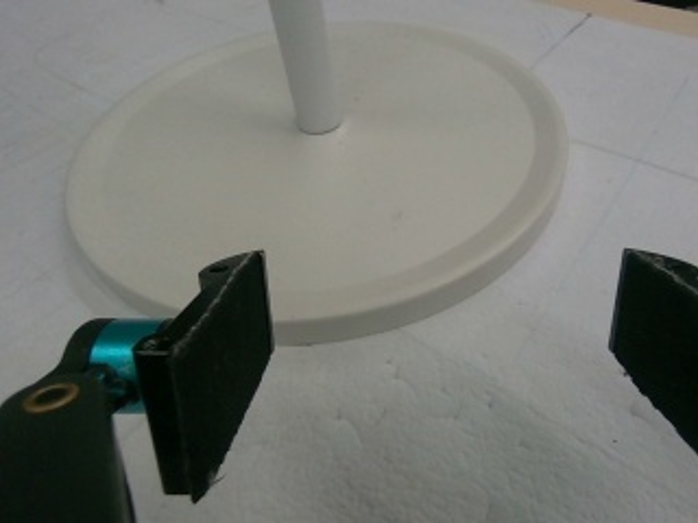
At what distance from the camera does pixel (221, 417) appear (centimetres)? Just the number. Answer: 7.5
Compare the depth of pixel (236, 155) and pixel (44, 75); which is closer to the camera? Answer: pixel (236, 155)
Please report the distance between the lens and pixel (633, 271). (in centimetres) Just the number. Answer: 8.6
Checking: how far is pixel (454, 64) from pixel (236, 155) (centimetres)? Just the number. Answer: 11.4
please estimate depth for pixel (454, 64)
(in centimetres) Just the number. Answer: 22.6
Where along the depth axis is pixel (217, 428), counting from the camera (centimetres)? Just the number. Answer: 7.4
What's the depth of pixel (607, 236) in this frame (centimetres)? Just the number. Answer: 16.0
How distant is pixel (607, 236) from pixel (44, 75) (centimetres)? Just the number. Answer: 31.7
